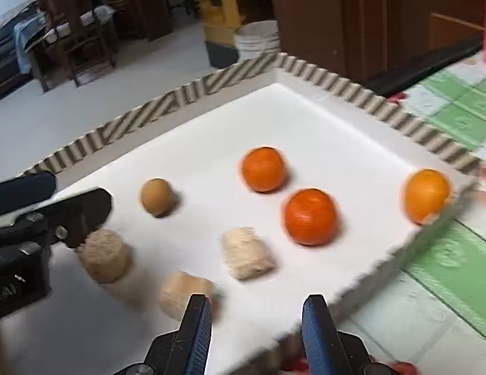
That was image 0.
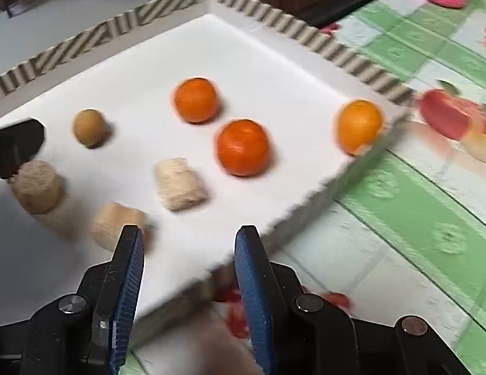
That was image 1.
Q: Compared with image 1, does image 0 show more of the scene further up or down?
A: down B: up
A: B
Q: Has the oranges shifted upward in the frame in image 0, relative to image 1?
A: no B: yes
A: A
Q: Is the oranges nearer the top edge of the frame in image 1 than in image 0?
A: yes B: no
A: A
